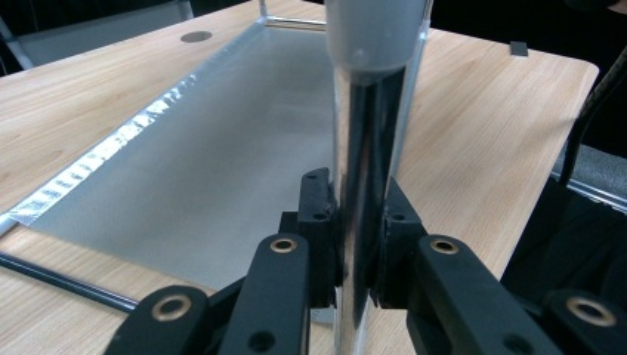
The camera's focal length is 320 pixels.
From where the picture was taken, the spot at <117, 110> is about 35.3 centimeters away.
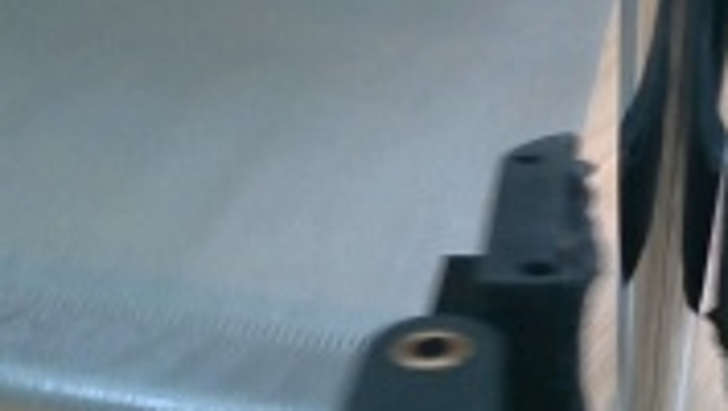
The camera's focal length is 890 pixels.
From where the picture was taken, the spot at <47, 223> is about 22.2 centimeters away.
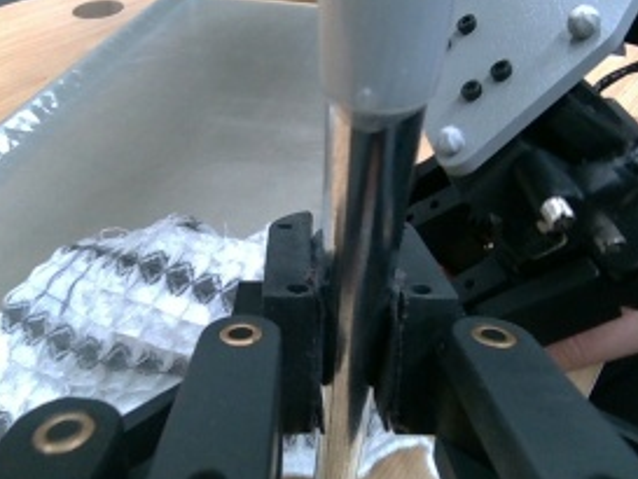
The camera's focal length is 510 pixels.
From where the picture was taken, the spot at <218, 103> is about 36.0 centimeters away.
